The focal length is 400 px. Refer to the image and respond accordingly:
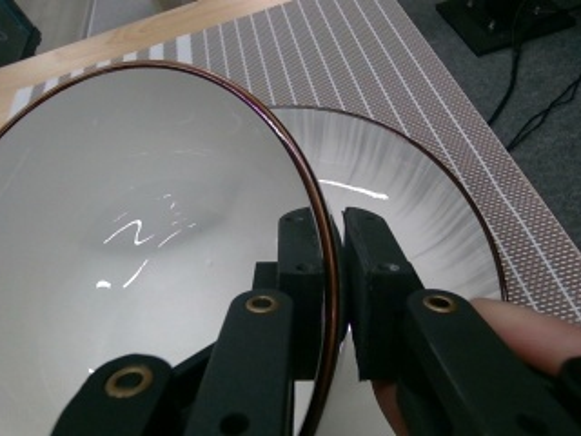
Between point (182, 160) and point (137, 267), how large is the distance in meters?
0.052

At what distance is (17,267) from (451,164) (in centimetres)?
19.5

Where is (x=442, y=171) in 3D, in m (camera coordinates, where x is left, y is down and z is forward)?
(-0.060, -0.018, 0.154)

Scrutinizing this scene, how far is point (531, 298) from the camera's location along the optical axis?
0.152m

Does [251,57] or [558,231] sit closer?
[558,231]

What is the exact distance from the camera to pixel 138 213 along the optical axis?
0.164m

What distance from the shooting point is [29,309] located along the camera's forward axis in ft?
0.501

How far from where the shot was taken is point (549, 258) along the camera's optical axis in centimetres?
15.8

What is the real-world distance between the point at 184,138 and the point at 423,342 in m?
0.111

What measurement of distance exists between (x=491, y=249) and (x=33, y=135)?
0.167 m

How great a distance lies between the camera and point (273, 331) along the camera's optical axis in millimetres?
63

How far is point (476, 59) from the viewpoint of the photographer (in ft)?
3.897

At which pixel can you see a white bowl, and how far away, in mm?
(113,226), 165 mm

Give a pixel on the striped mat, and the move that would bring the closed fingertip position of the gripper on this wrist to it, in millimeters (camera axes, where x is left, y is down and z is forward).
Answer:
(384, 73), offset (-47, -95, 128)

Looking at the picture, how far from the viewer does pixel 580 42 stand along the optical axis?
44.31 inches

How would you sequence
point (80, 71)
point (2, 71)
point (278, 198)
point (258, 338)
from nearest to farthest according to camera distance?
point (258, 338) < point (278, 198) < point (80, 71) < point (2, 71)

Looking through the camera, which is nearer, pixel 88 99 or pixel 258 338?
pixel 258 338

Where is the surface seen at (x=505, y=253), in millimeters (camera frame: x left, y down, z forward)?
(-90, 15, 163)

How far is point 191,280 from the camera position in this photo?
16.3 centimetres
